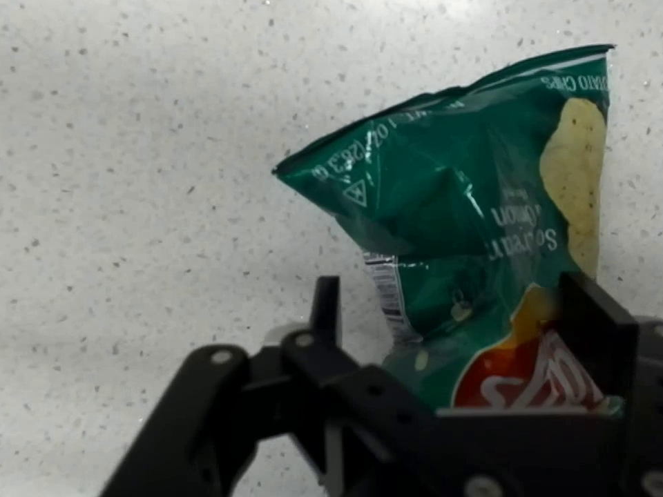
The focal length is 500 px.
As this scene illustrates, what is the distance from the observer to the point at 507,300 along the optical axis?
0.14 meters

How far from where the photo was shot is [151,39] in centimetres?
18.4

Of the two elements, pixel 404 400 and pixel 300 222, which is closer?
pixel 404 400

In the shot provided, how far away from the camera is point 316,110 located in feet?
0.62

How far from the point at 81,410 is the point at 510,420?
0.640 ft

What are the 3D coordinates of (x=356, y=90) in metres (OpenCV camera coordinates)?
(0.010, -0.060, 0.188)

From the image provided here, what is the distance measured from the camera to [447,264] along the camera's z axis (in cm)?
16.3

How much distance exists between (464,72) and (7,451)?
248 mm

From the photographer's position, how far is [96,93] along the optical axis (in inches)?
7.42

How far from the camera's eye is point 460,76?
0.19 metres

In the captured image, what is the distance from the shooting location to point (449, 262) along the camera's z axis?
0.531ft

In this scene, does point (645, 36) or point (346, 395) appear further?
point (645, 36)

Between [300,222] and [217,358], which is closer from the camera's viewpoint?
[217,358]

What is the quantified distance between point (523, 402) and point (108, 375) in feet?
0.55

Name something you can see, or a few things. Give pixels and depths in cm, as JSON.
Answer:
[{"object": "logo", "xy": [505, 373], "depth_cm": 14.0}, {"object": "counter", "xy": [83, 228], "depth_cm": 20.1}]

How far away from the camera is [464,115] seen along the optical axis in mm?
153

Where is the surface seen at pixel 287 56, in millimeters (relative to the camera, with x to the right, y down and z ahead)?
(-16, -71, 185)

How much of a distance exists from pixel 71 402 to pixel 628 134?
25.5cm
